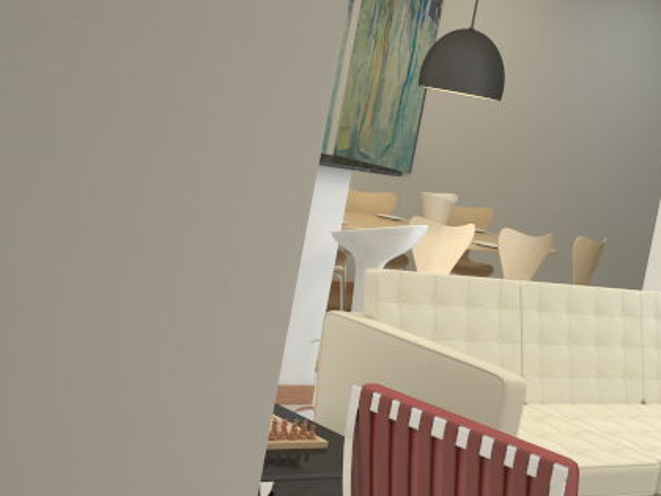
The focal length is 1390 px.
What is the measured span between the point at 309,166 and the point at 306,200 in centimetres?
5

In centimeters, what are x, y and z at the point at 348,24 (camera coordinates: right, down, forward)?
(14, -171, 1057)

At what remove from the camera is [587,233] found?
12788mm

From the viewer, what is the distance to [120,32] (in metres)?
1.81

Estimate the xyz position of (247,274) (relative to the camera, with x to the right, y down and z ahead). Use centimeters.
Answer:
(-12, 4, 202)

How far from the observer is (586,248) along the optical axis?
9527 millimetres

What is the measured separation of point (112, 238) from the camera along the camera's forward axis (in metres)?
1.87

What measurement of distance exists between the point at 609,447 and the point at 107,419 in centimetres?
357

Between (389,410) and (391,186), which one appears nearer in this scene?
(389,410)

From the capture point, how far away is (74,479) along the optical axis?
6.26 ft

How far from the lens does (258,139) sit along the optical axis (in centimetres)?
198

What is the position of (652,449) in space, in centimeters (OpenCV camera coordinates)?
(123, 77, 531)

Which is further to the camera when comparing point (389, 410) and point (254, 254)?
point (389, 410)

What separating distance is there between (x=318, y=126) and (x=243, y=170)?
0.47 feet

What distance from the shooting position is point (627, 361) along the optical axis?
608cm

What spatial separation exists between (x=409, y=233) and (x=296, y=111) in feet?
14.5

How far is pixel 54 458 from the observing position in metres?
1.88

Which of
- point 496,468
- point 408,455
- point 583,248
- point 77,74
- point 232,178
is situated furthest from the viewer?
point 583,248

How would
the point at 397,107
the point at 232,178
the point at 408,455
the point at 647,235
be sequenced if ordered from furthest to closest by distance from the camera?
the point at 647,235 → the point at 397,107 → the point at 408,455 → the point at 232,178

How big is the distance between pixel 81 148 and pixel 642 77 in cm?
1158

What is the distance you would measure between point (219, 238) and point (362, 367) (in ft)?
10.2

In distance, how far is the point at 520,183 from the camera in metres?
12.1

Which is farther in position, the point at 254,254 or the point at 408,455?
the point at 408,455
